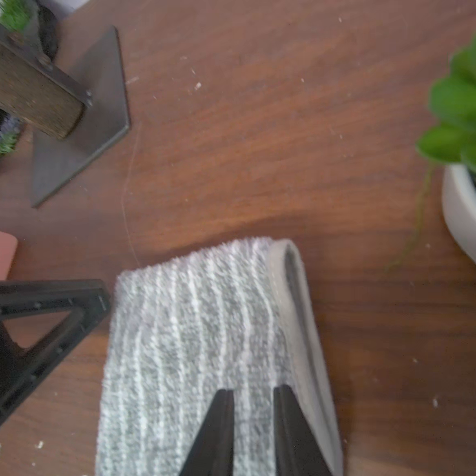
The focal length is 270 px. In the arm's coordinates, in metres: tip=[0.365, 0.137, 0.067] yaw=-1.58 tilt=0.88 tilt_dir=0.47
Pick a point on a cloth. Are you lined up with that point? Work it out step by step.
Cloth: at (212, 325)
Where the gripper would land, going straight down: (292, 381)
Gap right in the picture ~ -0.030 m
Gap up in the picture ~ 0.025 m
Picture right, in the arm's axes = (cos(yaw), sin(yaw)) = (cos(-1.58), sin(-1.58)) = (-0.009, -1.000)
Picture up, in the arm's axes = (-sin(yaw), cos(yaw)) = (1.000, -0.009)
Move = gap right * picture right + gap up * picture up = -0.030 * (-0.009, -1.000) + 0.025 * (1.000, -0.009) = (0.025, 0.030) m
New position = tip + move = (0.365, 0.137) + (0.025, 0.030) = (0.390, 0.167) m
Length of the move = sqrt(0.025**2 + 0.030**2) = 0.039 m
Lined up (within 0.02 m)? 0.039 >= 0.02, so no
